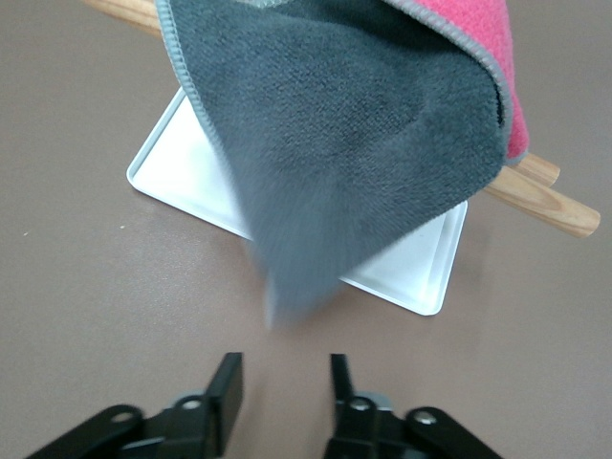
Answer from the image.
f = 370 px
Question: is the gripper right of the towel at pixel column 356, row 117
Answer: no

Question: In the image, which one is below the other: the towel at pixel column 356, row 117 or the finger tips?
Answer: the finger tips

